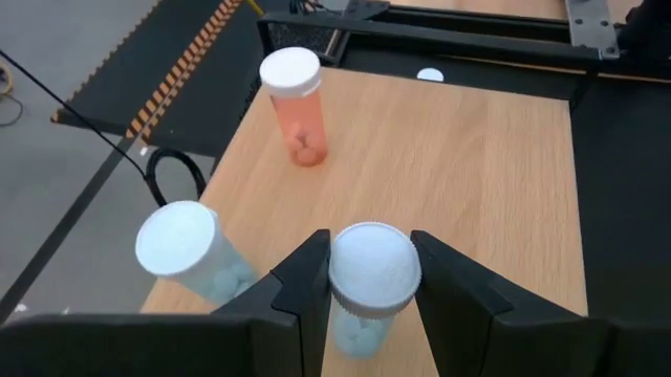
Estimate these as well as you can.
How much farther from the camera is the spot at pixel 104,295 than the pink-orange bottle at 294,100? Report lengths in inches. Tell me briefly. 41.2 inches.
How far does the white cap at 338,273 lie from the point of view of this shot? Report lengths in inches. Tell me briefly. Looks like 3.7 inches.
What's the distance to the spot at pixel 237,243 from the camera position? Report lengths in inches. Answer in a sentence. It's about 6.9 inches away.
